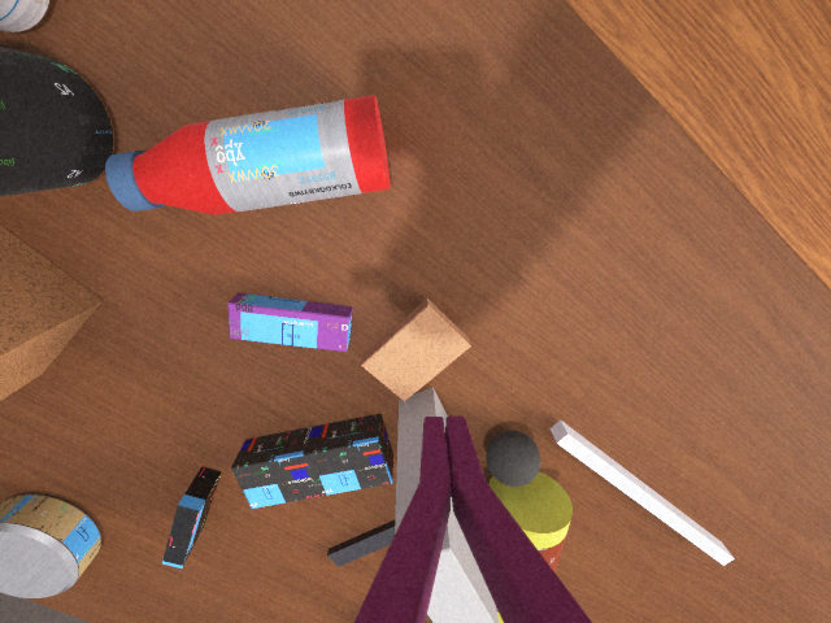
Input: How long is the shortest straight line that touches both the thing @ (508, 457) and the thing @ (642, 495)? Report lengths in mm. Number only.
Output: 15
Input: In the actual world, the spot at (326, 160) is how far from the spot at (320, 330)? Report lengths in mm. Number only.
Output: 109
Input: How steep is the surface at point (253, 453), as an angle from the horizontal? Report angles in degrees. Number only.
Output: 90
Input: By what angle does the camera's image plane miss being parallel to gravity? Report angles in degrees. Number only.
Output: 67
